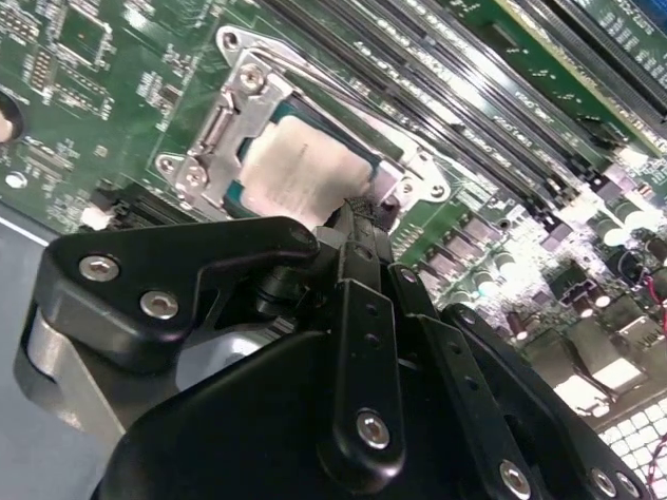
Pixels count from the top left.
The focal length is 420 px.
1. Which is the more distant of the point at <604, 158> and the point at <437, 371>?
The point at <604, 158>
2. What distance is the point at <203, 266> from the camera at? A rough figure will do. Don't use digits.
Eight centimetres
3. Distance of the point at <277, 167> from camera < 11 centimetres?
No
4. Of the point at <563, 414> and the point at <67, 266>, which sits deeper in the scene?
The point at <563, 414>
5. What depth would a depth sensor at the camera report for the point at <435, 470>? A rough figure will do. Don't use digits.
Seven centimetres
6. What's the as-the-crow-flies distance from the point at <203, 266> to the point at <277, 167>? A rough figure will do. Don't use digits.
Eight centimetres
